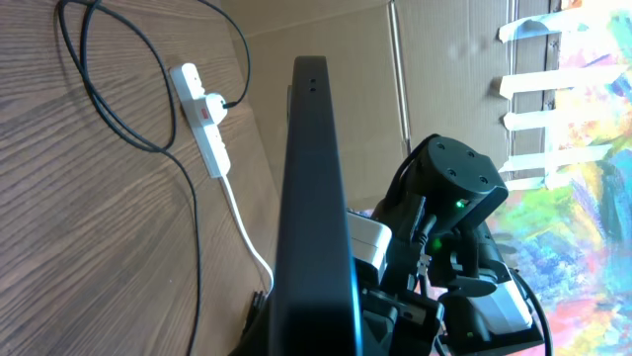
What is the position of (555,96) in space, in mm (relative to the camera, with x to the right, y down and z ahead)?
(678, -233, 902)

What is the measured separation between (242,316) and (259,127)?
1.843 ft

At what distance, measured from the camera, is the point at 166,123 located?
1.623 ft

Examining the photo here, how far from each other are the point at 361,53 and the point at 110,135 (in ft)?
2.284

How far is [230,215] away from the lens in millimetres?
665

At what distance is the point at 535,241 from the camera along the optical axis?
1.100m

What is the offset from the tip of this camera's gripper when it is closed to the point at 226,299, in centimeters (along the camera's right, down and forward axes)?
(-16.2, 18.4, 48.4)

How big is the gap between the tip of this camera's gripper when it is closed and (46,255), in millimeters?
296

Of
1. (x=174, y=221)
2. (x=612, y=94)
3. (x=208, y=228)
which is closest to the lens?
(x=174, y=221)

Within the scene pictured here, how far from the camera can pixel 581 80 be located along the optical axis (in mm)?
882

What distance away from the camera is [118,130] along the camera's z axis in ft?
1.255

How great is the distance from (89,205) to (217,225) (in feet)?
0.933

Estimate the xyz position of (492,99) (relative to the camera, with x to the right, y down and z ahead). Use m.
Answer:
(0.502, -0.227, 0.913)

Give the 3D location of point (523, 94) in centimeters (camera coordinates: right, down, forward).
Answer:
(58.7, -23.9, 90.3)

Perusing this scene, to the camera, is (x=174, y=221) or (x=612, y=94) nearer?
(x=174, y=221)

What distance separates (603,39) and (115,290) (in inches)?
47.02

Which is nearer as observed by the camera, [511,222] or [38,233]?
[38,233]

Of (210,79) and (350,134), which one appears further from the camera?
(350,134)

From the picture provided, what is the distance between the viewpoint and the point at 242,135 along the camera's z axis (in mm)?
833

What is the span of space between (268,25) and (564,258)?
4.103ft

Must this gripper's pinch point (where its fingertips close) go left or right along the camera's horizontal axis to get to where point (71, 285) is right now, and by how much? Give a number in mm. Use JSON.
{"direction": "left", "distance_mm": 225}

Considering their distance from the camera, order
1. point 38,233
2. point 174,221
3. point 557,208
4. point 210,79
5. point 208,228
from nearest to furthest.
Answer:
point 38,233 < point 174,221 < point 208,228 < point 210,79 < point 557,208

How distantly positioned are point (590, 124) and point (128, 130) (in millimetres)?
1167

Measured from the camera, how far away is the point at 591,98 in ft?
2.956

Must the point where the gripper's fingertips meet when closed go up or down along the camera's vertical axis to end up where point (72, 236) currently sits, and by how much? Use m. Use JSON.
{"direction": "down", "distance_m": 0.022}

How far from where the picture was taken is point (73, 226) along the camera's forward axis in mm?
305

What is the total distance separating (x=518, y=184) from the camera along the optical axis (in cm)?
101.8
